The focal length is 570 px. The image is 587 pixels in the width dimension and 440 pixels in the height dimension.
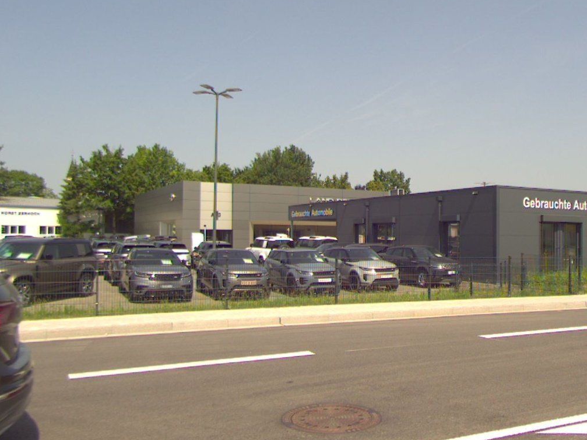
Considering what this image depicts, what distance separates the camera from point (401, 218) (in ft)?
99.0

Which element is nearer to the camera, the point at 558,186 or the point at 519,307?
the point at 519,307

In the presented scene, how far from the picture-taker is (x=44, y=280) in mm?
3584

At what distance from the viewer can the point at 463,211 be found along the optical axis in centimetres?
2583

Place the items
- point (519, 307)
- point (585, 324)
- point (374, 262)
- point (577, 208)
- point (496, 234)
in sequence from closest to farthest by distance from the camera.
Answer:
point (585, 324), point (519, 307), point (374, 262), point (496, 234), point (577, 208)

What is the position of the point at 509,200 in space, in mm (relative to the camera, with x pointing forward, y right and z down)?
(24496, 9588, -827)

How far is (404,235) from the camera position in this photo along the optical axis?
29815 millimetres

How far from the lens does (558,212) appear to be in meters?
25.6

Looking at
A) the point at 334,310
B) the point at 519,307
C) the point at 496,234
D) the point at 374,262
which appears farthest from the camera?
the point at 496,234

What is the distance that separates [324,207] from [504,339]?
1201 inches

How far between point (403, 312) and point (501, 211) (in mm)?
14091

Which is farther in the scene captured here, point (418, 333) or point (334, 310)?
point (334, 310)

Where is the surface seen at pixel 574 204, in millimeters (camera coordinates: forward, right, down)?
(26202, 13495, -706)

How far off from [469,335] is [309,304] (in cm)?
434

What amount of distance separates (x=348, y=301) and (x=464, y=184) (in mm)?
14676

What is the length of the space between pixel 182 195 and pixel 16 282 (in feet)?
158

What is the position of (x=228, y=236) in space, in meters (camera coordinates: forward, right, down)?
(53.18, -5.76, 1.49)

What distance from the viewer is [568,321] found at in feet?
32.7

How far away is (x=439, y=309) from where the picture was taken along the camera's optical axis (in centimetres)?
1236

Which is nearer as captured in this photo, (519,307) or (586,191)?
(519,307)

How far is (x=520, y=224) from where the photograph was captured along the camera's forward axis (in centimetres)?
2464

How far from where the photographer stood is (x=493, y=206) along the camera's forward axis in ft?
79.1

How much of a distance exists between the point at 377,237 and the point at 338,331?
25335 mm
